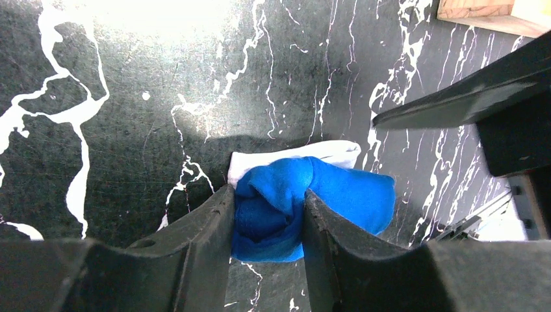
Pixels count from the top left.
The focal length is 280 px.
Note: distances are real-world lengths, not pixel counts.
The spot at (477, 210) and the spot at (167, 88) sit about 0.60m from each other.
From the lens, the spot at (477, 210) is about 0.52m away.
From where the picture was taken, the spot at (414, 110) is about 0.16m away.
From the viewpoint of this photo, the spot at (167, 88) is 0.12m away.
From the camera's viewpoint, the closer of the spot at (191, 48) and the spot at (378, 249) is the spot at (378, 249).
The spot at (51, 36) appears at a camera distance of 0.09m.
